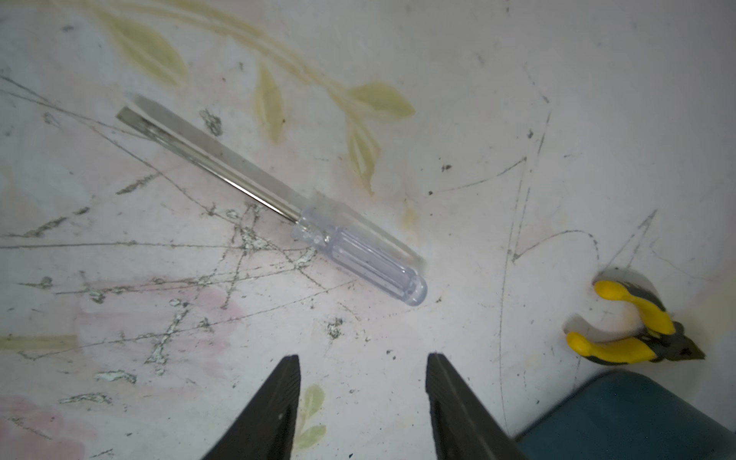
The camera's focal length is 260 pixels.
Q: Which one is closer to the lens, the surface at (483,310) or the surface at (207,181), in this image?
A: the surface at (207,181)
Q: Tell me if the surface at (654,109) is beyond 30 centimeters from the camera. (yes/no)
A: no
Q: Depth of the surface at (104,357) from the viewer (centimeters)?
A: 12.5 centimeters
Q: Report the depth value at the surface at (421,386). Answer in centimeters.
A: 17.1 centimeters
Q: Tell me the distance from the viewpoint to the surface at (69,275). Answer in centimeters.
A: 11.0 centimeters
Q: The surface at (85,318) — depth (centimeters)?
A: 11.7 centimeters
